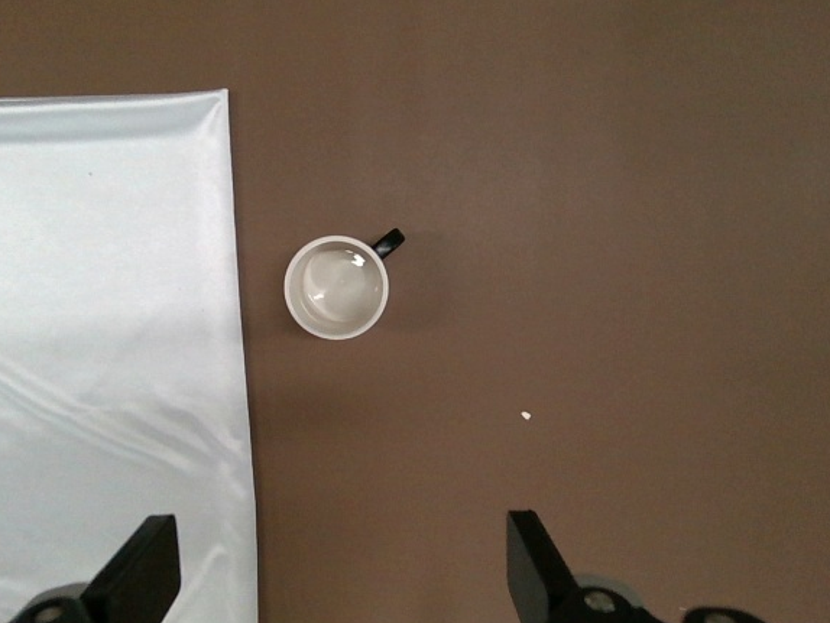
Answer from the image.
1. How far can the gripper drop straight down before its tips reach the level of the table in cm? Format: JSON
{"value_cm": 43.5}
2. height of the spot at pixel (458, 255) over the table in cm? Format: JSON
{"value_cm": 0.0}
